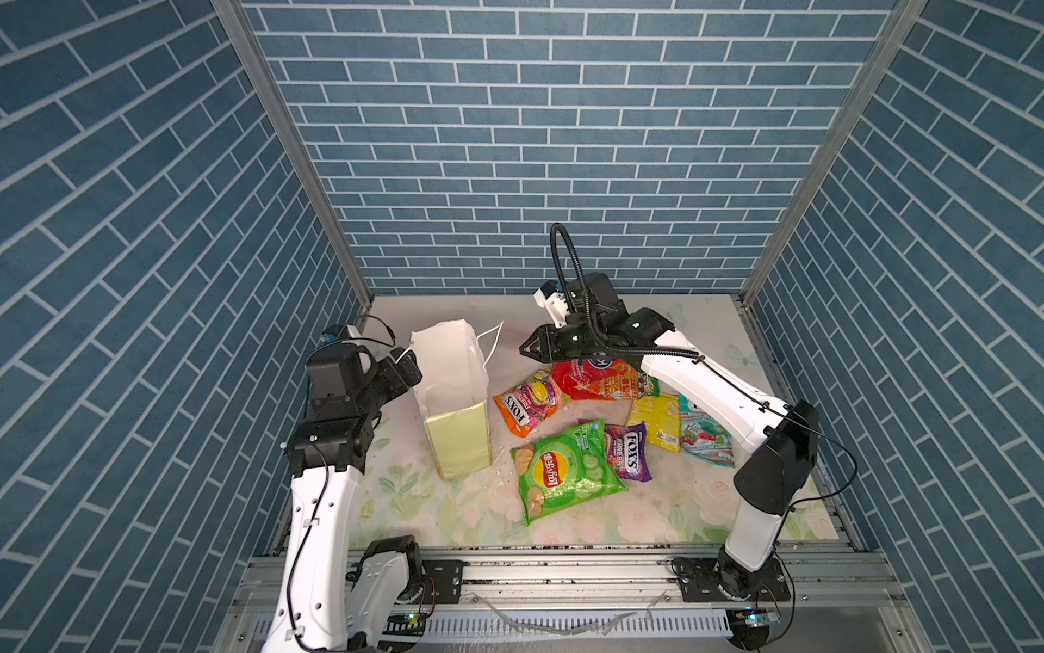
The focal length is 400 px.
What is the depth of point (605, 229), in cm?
108.5
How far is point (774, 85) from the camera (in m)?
0.815
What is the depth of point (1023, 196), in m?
0.547
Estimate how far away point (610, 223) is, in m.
1.078
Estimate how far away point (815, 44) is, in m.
0.766
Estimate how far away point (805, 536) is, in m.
0.816
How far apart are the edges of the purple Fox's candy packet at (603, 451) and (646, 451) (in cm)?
9.6
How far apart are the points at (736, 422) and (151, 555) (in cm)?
82.9
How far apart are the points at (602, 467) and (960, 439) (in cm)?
58.4
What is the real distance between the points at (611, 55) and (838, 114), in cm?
51.1
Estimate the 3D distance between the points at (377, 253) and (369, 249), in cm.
3.1
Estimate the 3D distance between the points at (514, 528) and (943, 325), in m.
0.846
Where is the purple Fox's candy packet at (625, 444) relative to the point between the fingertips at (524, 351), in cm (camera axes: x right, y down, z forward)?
21.8, 21.0, 10.7
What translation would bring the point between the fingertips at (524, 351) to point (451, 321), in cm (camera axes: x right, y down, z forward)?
-15.2, -5.9, 4.9
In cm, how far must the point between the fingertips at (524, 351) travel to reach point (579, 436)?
23.6
